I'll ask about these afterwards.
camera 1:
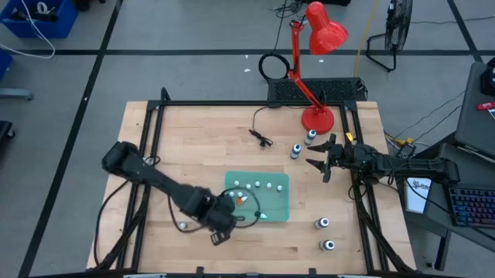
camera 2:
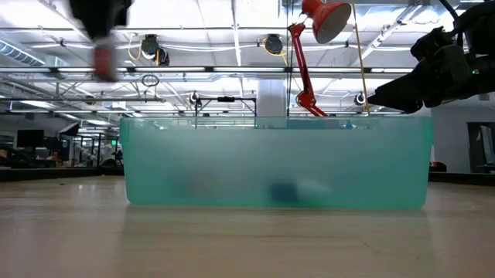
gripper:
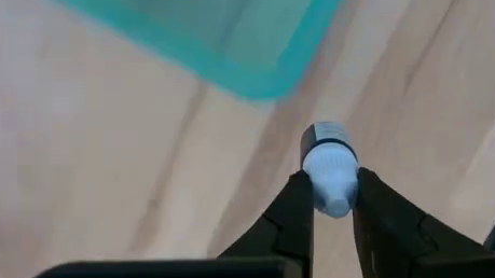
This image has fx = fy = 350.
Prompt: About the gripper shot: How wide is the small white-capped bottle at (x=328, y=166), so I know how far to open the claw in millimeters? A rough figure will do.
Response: roughly 15 mm

